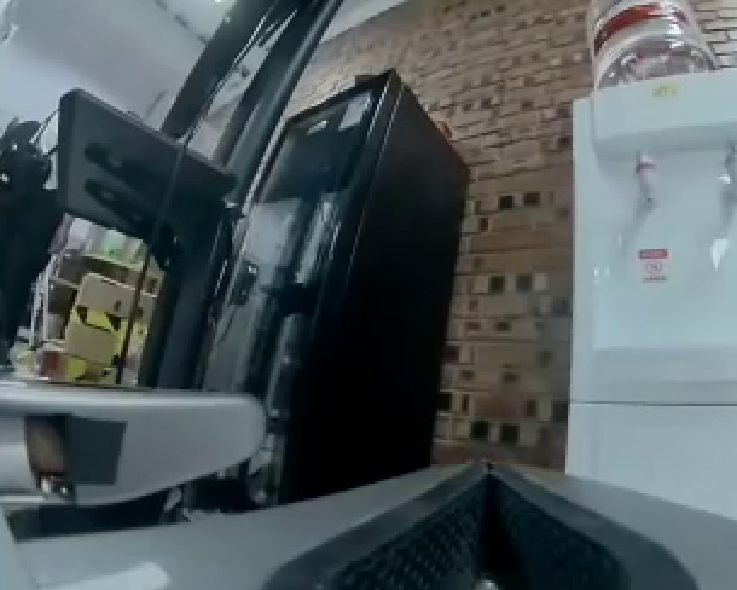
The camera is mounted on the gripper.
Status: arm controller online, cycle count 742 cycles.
**Depth to point [469, 426], please.**
Depth: 792 millimeters.

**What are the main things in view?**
A white machine with a large bottle on top, a tall black cabinet, a patterned wall, some shelves with boxes, and parts of dark and grey equipment are in view.

**What's the distance from my viewpoint to point [370, 27]?**
About 1866 millimeters from the camera.

**What's the 3D distance the point near [721, 458] to point [399, 47]?**
Close to 1917 millimeters.

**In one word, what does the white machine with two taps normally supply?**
Water

**Guess how far the point near [721, 458] is from the lens.**
It's 216 millimeters away.

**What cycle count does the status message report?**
The status message reports a cycle count of 742 cycles.

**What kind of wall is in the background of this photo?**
The background shows a brick-patterned wall in brown and tan tones.

